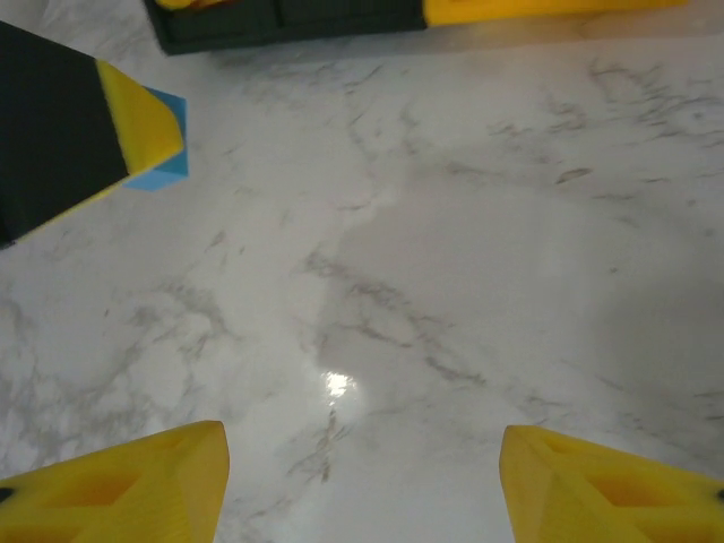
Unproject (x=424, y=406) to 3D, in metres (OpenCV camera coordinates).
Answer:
(0.030, 0.062, 0.209)

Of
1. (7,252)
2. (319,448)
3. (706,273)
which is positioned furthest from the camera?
(7,252)

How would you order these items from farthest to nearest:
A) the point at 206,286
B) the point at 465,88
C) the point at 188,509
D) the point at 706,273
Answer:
the point at 206,286 → the point at 465,88 → the point at 706,273 → the point at 188,509

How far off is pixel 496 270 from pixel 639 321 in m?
0.06

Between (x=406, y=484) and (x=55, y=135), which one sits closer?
(x=55, y=135)

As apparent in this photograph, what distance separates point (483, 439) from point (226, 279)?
0.19 meters

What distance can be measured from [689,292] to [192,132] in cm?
35.0

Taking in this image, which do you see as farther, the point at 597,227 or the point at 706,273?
the point at 597,227

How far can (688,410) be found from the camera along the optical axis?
0.16 m

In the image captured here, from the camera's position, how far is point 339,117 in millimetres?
291

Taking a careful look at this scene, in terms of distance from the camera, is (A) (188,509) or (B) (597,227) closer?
(A) (188,509)

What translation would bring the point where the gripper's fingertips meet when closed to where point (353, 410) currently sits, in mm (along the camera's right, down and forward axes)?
(-5, 32, 132)

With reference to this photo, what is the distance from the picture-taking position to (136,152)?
0.14 metres

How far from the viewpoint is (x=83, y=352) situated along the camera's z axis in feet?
1.12

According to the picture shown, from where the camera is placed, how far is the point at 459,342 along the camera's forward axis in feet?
0.69

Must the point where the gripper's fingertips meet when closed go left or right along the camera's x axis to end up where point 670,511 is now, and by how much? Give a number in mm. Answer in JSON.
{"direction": "right", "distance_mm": 40}

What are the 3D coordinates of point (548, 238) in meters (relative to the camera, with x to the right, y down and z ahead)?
(0.087, -0.017, 0.206)

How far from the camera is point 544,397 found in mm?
187

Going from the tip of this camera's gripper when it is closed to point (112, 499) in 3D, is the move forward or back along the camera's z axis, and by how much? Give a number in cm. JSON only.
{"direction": "back", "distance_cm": 2.1}

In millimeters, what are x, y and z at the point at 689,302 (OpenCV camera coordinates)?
(129, 11, 174)

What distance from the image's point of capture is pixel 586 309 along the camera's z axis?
0.19m

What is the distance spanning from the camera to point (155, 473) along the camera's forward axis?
0.07 metres

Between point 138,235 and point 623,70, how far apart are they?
343 millimetres

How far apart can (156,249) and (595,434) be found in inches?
12.16

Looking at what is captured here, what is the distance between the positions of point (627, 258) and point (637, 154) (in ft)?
0.16

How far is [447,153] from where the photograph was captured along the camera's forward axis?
0.805 feet

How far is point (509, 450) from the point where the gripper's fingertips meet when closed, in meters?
0.03
